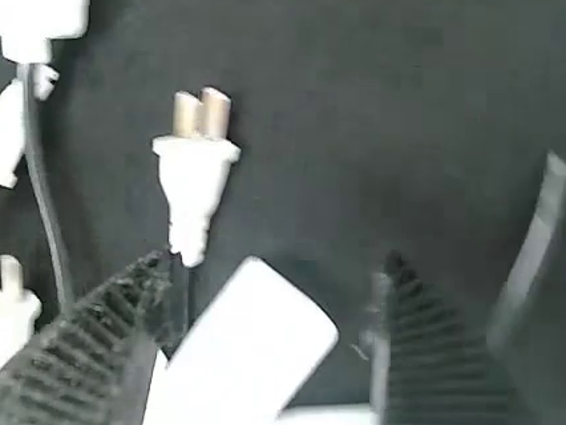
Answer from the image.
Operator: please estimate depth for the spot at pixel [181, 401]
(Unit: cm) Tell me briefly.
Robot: The camera sees the spot at pixel [181, 401] at a depth of 19.8cm.
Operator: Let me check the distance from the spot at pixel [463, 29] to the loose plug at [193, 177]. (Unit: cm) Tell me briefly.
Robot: The 3D distance between the spot at pixel [463, 29] and the loose plug at [193, 177] comes to 9.3cm.
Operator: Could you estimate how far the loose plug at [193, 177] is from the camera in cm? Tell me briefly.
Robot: Seen from the camera, the loose plug at [193, 177] lies at a depth of 18.6cm.
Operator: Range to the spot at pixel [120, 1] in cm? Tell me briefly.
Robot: The z-distance from the camera to the spot at pixel [120, 1] is 18.2cm.
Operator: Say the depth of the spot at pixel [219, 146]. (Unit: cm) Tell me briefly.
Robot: The camera sees the spot at pixel [219, 146] at a depth of 18.6cm.
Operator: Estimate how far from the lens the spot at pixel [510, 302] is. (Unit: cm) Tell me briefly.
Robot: The spot at pixel [510, 302] has a depth from the camera of 20.3cm.
